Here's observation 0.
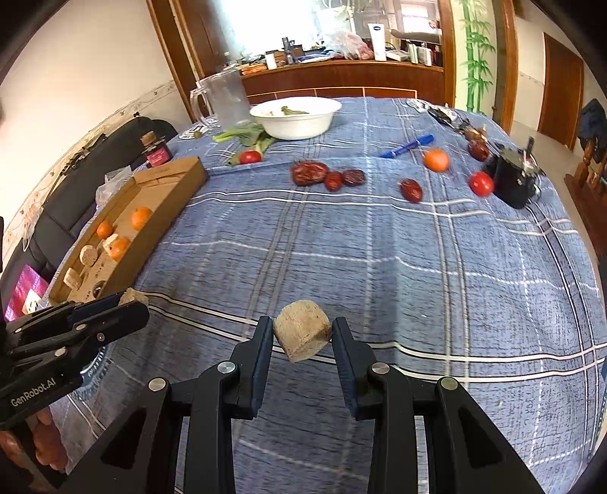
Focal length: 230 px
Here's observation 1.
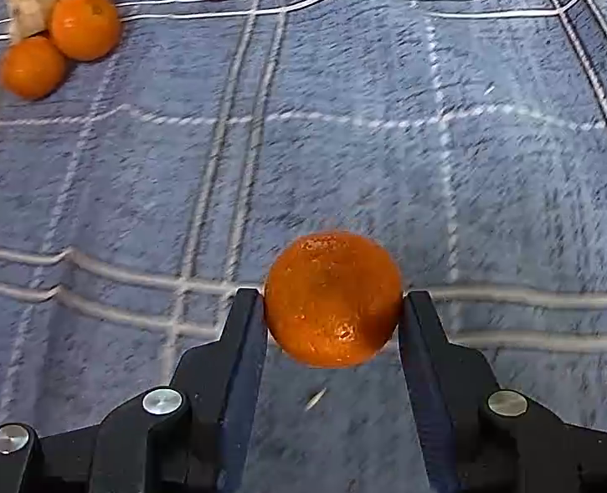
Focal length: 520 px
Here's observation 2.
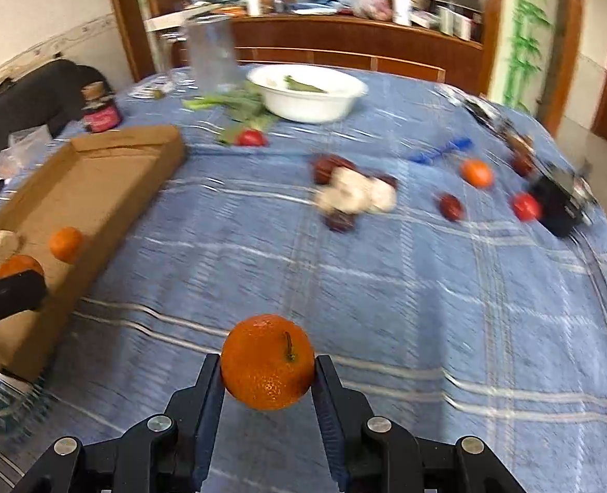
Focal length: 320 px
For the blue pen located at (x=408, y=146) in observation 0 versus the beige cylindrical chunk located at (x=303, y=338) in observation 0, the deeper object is the blue pen.
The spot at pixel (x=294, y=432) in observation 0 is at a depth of 11.7 cm.
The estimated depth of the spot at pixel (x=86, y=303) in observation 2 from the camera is 21.2 cm.
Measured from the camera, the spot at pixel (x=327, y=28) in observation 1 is 21.3 cm away.
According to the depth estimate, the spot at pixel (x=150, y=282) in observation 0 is 21.9 cm from the camera.
